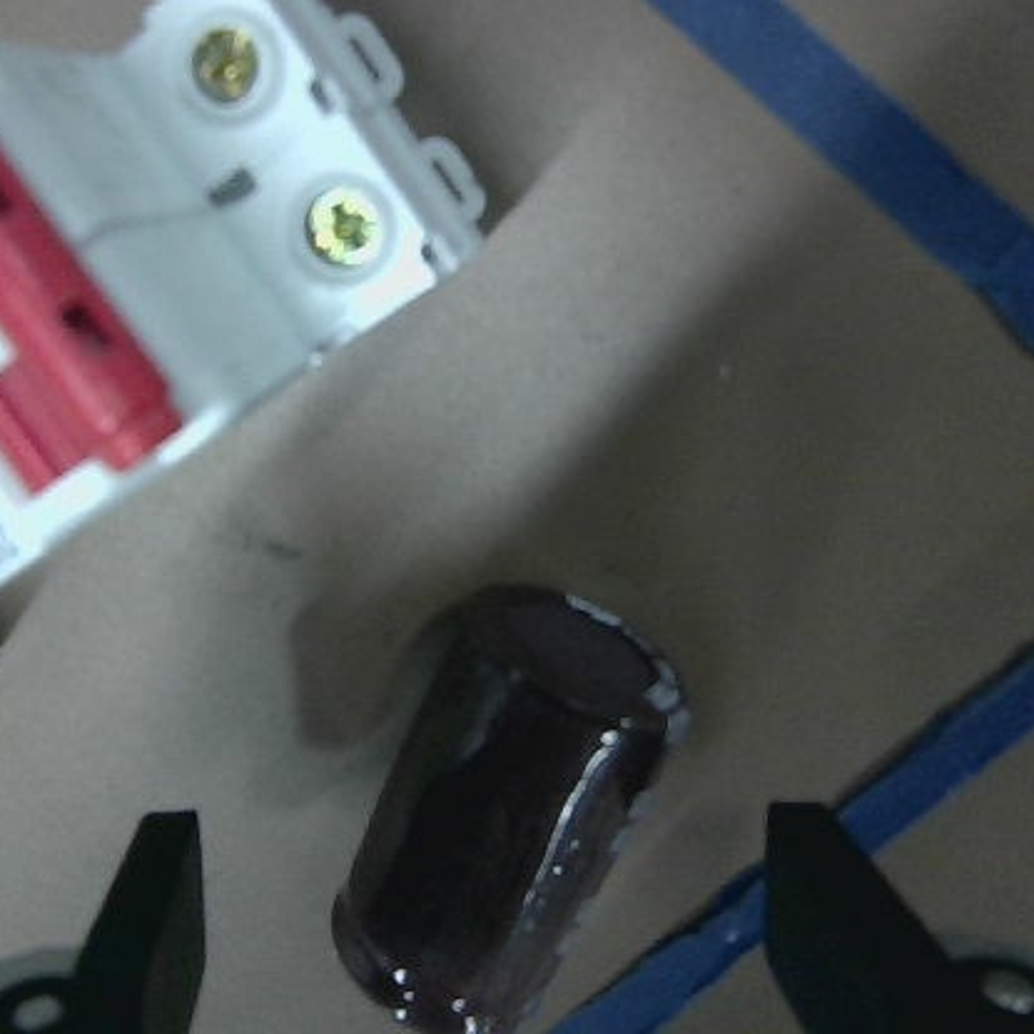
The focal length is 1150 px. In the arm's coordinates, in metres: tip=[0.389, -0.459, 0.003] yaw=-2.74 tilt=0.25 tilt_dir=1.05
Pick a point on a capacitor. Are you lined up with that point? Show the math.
Capacitor: pixel (507, 813)
Where the gripper would land: (477, 853)
Gap right in the picture: about 0.006 m
Gap up in the picture: about 0.020 m
Picture right, in the arm's axes = (cos(yaw), sin(yaw)) = (cos(-2.74), sin(-2.74)) = (-0.920, -0.391)
Picture up, in the arm's axes = (-sin(yaw), cos(yaw)) = (0.391, -0.920)
Move = gap right * picture right + gap up * picture up = 0.006 * (-0.920, -0.391) + 0.020 * (0.391, -0.920) = (0.002, -0.021) m
Goal = tip + move = (0.389, -0.459) + (0.002, -0.021) = (0.391, -0.480) m
Distance to move = sqrt(0.002^2 + (-0.021)^2) = 0.021 m
Lined up (within 0.02 m)? 0.021 >= 0.02, so no
